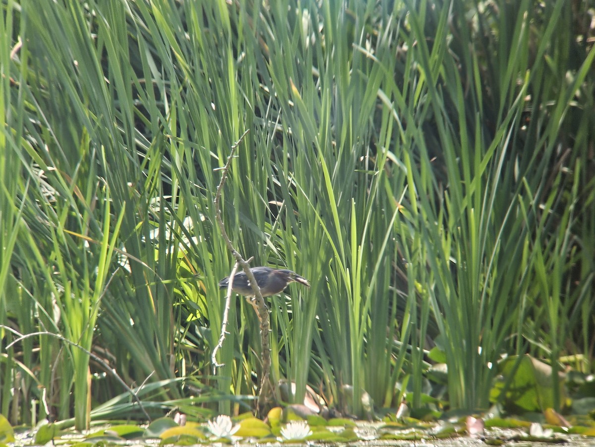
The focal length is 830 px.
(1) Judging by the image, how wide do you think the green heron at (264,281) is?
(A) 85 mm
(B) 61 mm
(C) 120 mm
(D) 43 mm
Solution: C
